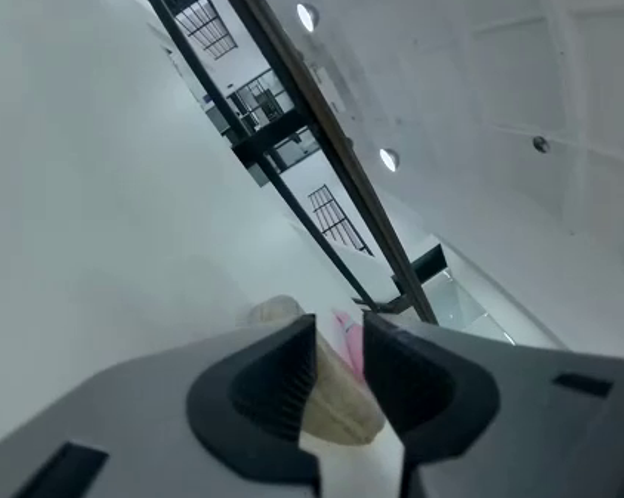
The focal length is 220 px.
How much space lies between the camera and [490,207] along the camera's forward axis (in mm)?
2659

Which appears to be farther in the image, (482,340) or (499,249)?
(499,249)

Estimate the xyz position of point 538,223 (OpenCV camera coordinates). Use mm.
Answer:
(2869, -186, 2028)

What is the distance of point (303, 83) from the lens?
0.493 meters

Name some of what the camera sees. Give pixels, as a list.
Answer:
- glasses case (339, 401)

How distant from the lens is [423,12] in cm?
164.3

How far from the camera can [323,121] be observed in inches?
21.83

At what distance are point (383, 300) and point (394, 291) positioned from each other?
19.3cm

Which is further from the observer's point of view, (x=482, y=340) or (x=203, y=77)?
(x=203, y=77)

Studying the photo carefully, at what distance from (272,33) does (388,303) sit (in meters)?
3.227

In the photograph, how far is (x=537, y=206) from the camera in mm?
2067

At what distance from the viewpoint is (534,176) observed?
1877 mm

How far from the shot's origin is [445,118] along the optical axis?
2628 millimetres

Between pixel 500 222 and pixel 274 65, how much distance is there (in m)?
3.426

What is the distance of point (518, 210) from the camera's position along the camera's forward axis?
2290 mm

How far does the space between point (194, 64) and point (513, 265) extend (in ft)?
11.690

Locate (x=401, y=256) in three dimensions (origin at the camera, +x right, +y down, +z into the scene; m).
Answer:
(0.359, 0.037, 0.864)

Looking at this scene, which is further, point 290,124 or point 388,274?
point 388,274
